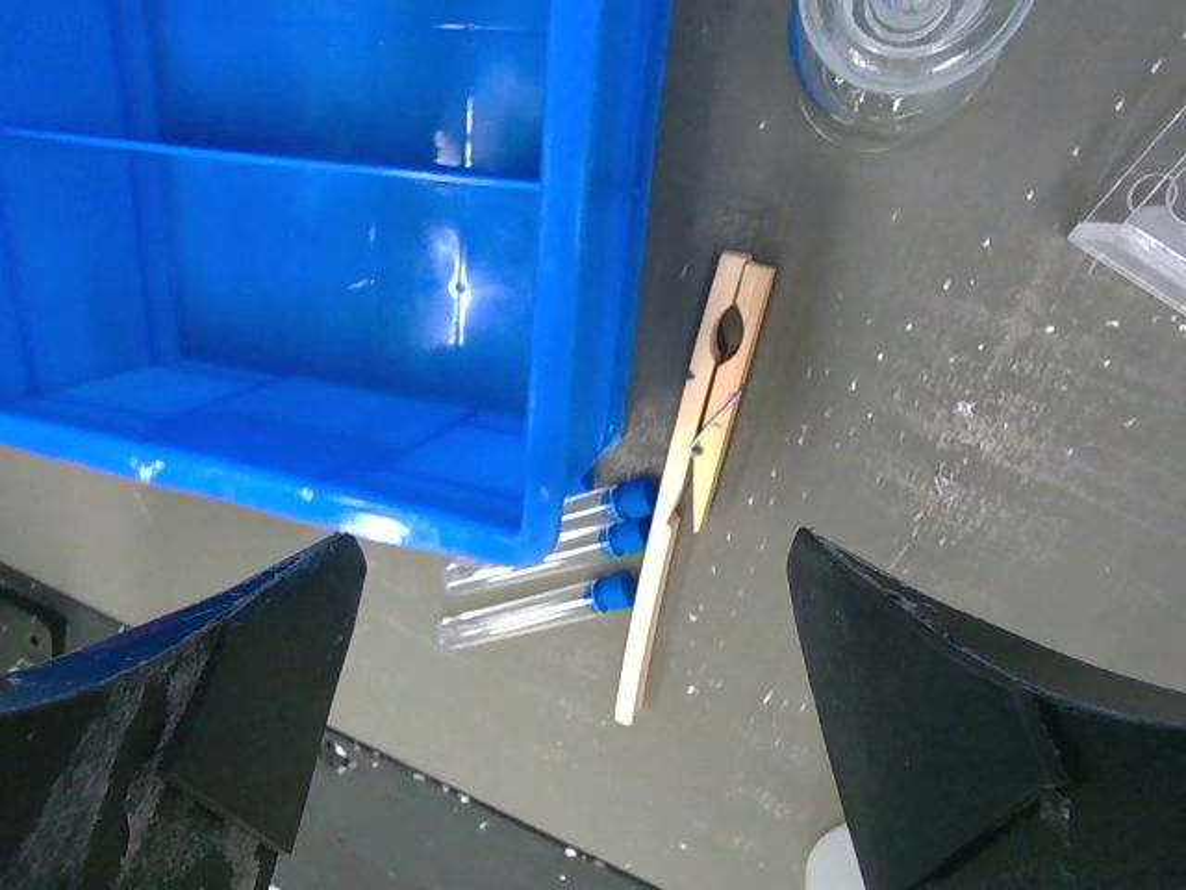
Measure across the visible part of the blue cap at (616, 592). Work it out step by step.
True size: about 1.7 cm
Edges: (589, 600), (634, 588)
Size in the image = sqrt((634 - 589)^2 + (600 - 588)^2) = 47 px
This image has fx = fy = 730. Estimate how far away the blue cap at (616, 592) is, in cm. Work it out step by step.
Depth = focal length * true size / size in the image = 730 * 1.7 / 47 = 26.4 cm
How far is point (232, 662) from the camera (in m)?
0.095
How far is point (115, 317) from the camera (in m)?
0.259
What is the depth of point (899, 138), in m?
0.204
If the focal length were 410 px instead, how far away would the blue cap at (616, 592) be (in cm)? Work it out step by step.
Depth = focal length * true size / size in the image = 410 * 1.7 / 47 = 14.8 cm
